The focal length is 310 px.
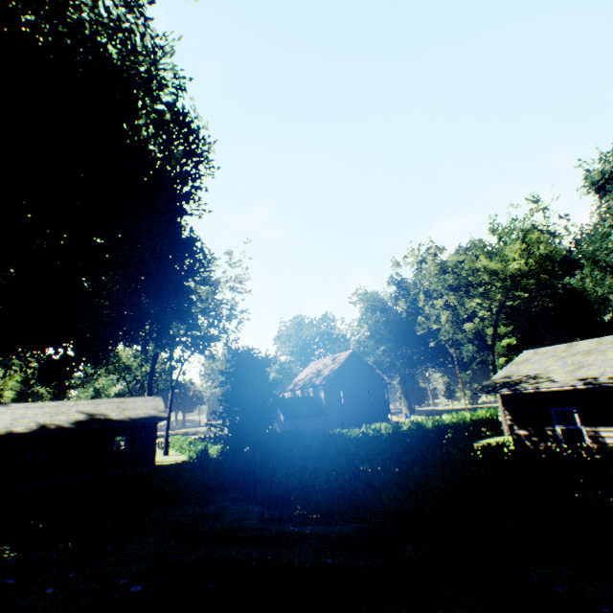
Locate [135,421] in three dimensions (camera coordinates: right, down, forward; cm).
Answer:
(-1337, 903, 2397)

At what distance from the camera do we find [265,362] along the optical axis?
18.0m

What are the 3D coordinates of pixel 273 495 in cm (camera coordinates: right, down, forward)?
(-183, 1049, 1700)

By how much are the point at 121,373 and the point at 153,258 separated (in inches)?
1935

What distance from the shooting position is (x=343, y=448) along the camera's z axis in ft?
39.5

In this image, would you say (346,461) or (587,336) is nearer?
(346,461)

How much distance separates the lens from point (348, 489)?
10.9 metres

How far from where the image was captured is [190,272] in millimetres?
23766

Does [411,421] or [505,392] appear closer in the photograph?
[505,392]

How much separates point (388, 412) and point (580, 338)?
51.4 m

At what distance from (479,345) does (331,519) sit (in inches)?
2483

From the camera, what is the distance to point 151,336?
22281 millimetres

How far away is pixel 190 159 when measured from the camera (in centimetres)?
1678

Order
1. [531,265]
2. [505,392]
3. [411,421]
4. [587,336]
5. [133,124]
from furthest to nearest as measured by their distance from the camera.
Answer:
[587,336] → [531,265] → [411,421] → [505,392] → [133,124]

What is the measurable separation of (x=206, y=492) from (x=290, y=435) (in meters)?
6.69

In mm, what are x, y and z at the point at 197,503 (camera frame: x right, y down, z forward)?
(-5913, 10706, 16672)

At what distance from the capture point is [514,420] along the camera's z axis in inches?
601

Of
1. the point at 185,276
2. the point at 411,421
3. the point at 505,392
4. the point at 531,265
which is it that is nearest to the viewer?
the point at 505,392

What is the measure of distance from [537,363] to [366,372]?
27223 millimetres

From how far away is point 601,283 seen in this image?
49.4m

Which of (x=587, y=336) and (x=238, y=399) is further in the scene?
(x=587, y=336)

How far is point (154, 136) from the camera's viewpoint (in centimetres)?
1453

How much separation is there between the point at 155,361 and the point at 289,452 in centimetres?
2906
